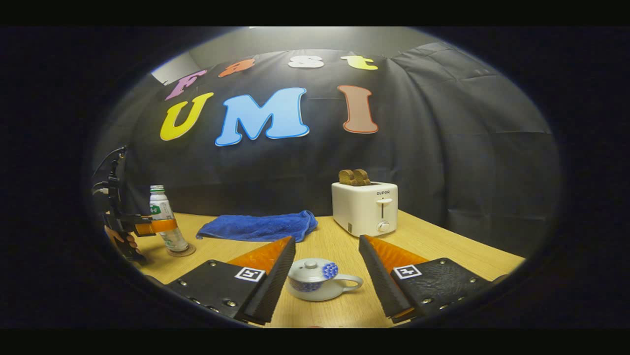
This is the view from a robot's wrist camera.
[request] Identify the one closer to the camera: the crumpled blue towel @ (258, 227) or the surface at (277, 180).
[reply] The crumpled blue towel @ (258, 227)
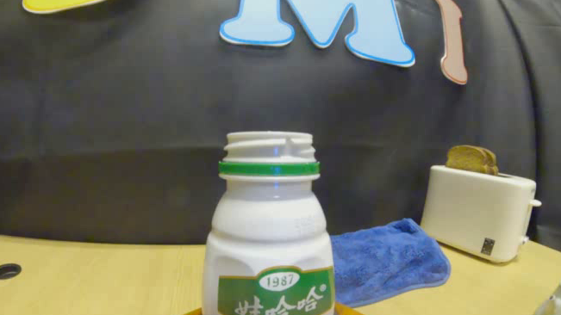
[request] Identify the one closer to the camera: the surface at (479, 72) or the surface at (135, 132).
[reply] The surface at (135, 132)
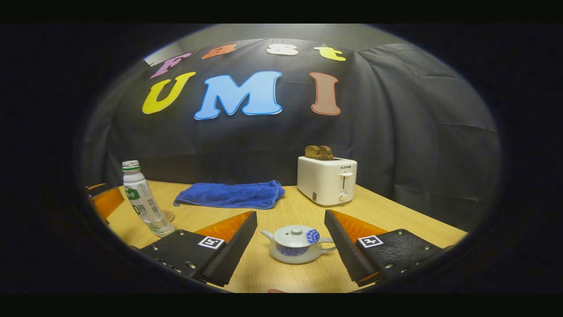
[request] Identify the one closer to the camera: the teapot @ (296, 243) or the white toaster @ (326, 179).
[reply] The teapot
